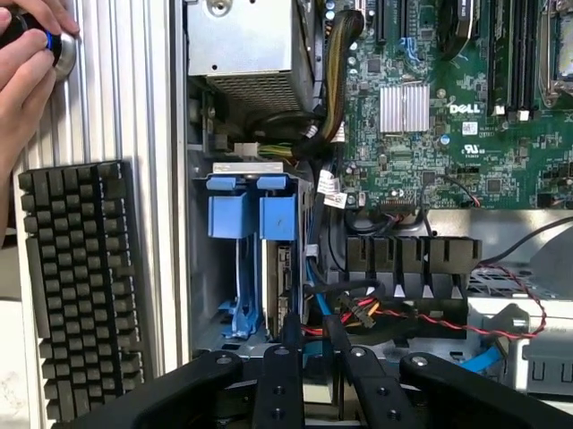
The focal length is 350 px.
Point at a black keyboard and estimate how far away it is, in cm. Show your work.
Pixel: (84, 258)
Edges: (33, 297), (142, 285)
Apparent size = sqrt((142 - 33)**2 + (297 - 285)**2) = 110 px
Real size ~ 12.3 cm
Distance from the camera = focal length * real size / apparent size = 350 * 12.3 / 110 = 39.1 cm
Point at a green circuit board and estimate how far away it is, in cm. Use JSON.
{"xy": [512, 164], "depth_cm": 32.2}
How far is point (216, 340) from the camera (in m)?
0.248
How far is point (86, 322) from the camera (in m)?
0.384
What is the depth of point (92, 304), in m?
0.384
